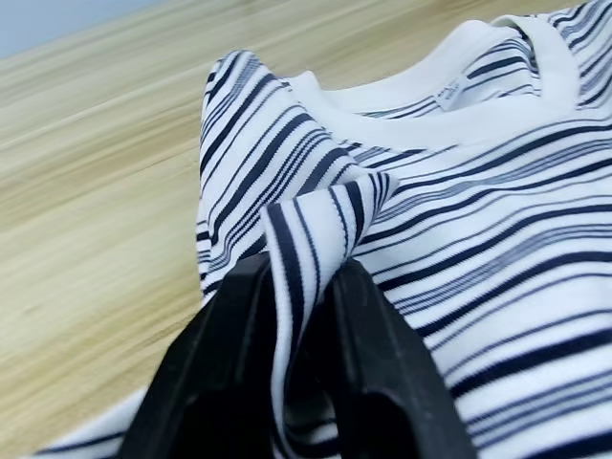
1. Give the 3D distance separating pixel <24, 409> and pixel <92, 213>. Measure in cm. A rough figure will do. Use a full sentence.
As the crow flies, pixel <24, 409> to pixel <92, 213> is 9 cm.
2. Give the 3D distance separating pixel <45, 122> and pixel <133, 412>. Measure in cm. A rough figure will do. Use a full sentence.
As the crow flies, pixel <45, 122> to pixel <133, 412> is 29 cm.
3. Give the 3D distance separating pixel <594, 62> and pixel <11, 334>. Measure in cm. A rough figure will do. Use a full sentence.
As the crow flies, pixel <594, 62> to pixel <11, 334> is 30 cm.
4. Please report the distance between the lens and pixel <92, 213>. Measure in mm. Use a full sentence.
Relative to the camera, pixel <92, 213> sits at a depth of 147 mm.
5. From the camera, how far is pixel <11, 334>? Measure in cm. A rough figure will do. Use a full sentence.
The camera sees pixel <11, 334> at a depth of 11 cm.
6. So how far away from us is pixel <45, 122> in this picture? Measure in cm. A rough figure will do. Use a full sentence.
The camera is separated from pixel <45, 122> by 25 cm.
